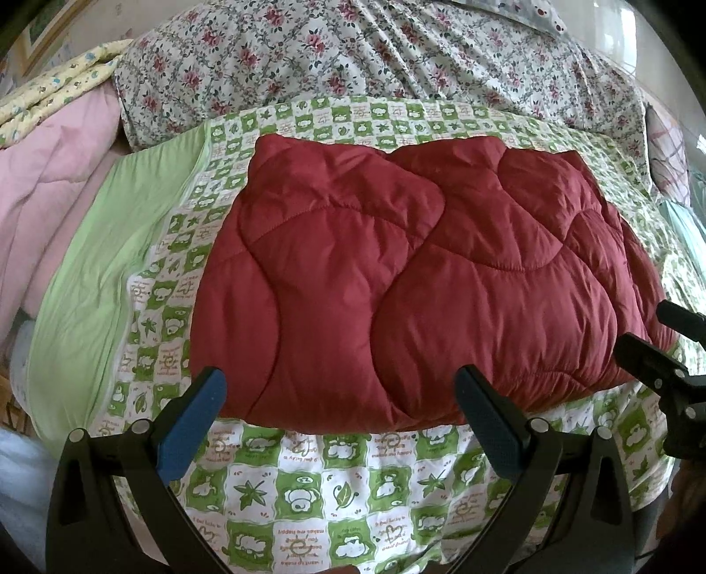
[request] I'd like to know which is nearer the camera: point (532,220) or point (168,169).
1. point (532,220)
2. point (168,169)
[reply] 1
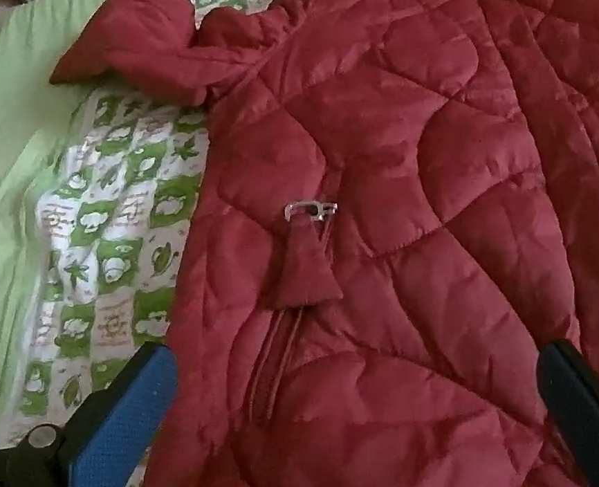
[request] I'd like to know which is nearer the camera: the red quilted jacket at (445,198) or point (425,21).
1. point (425,21)
2. the red quilted jacket at (445,198)
[reply] 2
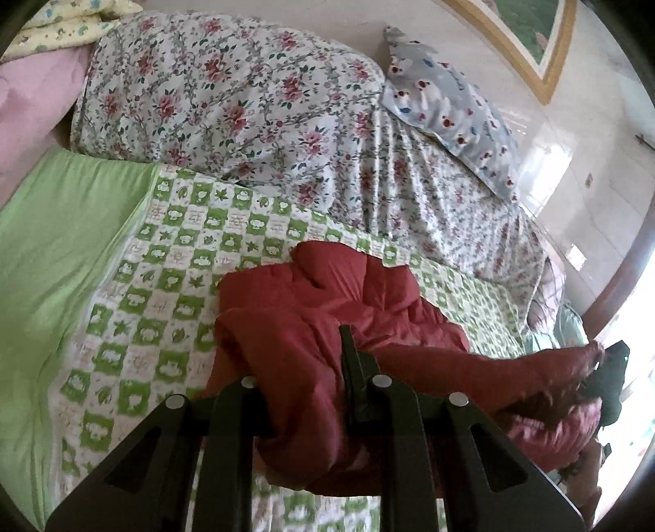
[request] I'd like to know which is nearer the camera: the grey bear-print pillow at (446,102) or the red padded garment at (328,295).
1. the red padded garment
2. the grey bear-print pillow
[reply] 1
